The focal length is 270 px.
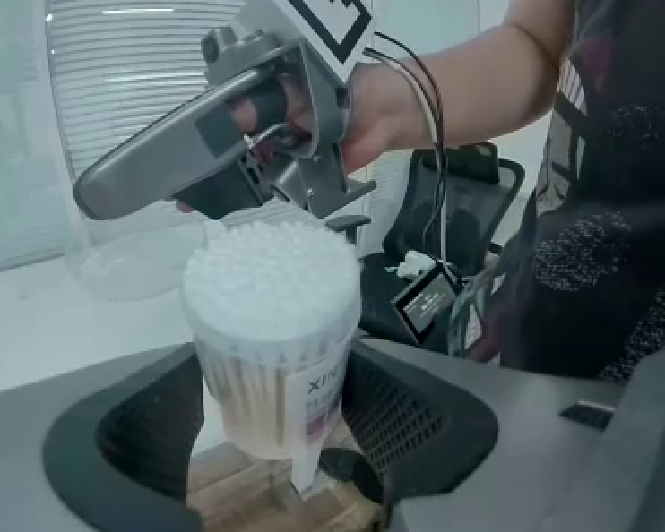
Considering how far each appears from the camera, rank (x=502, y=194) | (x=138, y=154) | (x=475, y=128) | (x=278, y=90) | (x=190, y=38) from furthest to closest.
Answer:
(x=502, y=194), (x=190, y=38), (x=475, y=128), (x=278, y=90), (x=138, y=154)

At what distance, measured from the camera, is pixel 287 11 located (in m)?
0.09

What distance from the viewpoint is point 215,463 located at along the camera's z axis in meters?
0.28

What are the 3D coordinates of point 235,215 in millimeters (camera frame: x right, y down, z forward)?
(-302, -155, 804)

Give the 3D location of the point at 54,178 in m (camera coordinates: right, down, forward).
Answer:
(-0.654, -0.185, 0.409)

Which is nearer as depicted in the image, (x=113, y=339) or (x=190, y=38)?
(x=113, y=339)

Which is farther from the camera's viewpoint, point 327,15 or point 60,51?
point 60,51

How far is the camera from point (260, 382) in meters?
0.07

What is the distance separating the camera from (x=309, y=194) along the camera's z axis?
16.2cm

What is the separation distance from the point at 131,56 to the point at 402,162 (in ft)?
3.86

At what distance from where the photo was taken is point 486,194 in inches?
41.87

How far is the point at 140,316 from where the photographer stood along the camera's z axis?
0.41m

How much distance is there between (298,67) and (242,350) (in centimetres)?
12.6

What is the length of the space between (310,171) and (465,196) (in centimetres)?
114.2

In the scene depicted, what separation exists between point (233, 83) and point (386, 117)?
0.350 feet

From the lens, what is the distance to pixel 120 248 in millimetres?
572

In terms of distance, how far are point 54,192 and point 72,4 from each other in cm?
47.0

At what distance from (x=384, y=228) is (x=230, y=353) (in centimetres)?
135.9

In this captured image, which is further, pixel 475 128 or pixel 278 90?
pixel 475 128

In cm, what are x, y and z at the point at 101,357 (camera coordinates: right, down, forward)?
(-34.9, 16.4, 32.9)

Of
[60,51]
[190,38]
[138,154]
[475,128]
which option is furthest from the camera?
[190,38]

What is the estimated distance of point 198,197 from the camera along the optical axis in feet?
0.52

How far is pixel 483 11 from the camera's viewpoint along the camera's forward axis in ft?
3.94
